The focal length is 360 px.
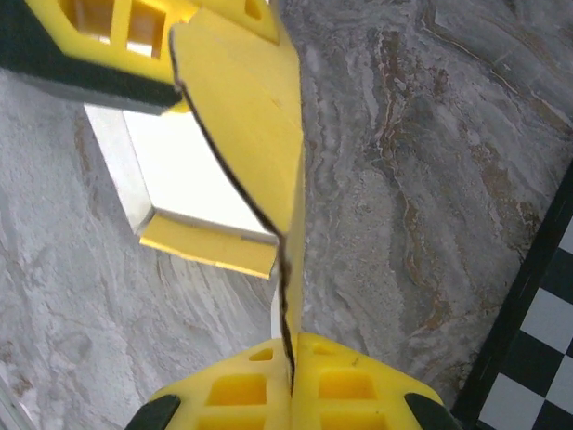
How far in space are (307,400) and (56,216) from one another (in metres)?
0.40

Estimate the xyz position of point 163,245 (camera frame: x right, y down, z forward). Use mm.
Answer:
(-110, 28, 326)

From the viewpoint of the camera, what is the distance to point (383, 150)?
372 mm

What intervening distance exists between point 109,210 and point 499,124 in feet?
1.35

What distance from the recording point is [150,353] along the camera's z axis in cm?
34.8

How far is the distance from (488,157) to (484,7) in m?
0.17

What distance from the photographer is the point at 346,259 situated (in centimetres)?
35.5

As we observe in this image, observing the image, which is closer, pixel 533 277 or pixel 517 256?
pixel 533 277

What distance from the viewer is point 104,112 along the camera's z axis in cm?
24.6

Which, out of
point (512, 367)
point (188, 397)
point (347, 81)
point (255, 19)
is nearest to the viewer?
point (188, 397)

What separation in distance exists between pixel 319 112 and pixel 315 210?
0.10m

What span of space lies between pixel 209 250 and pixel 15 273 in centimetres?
21.2

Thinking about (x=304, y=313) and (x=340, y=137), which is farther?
(x=340, y=137)

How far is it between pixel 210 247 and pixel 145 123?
12.5cm

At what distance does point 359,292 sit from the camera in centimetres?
34.9

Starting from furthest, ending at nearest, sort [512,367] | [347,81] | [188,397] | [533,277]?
[347,81] → [533,277] → [512,367] → [188,397]

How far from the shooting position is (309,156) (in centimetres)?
37.7

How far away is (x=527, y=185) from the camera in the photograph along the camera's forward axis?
0.36 meters

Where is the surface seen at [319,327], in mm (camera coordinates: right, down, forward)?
(31, 107, 345)

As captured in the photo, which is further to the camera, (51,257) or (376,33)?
(376,33)

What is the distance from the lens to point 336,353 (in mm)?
80

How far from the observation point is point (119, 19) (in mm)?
74

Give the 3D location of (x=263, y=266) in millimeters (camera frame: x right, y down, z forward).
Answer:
(-21, 46, 329)
